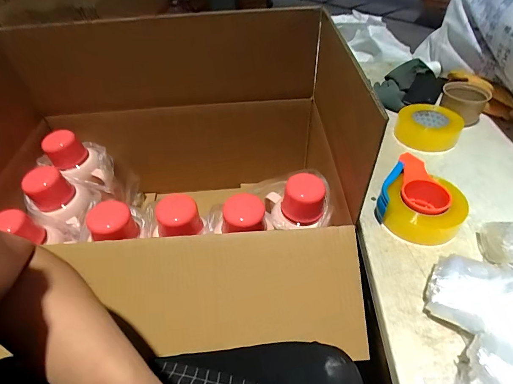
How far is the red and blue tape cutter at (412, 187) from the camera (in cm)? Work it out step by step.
Edge pixels: (377, 199), (451, 199)
Physical span across the line of sight ≈ 13.5 cm
Span in the image = 451 − 377 = 74 px
Focal length ≈ 320 px
Distance = focal length × physical span ÷ span in the image = 320 × 13.5 ÷ 74 = 58.4 cm
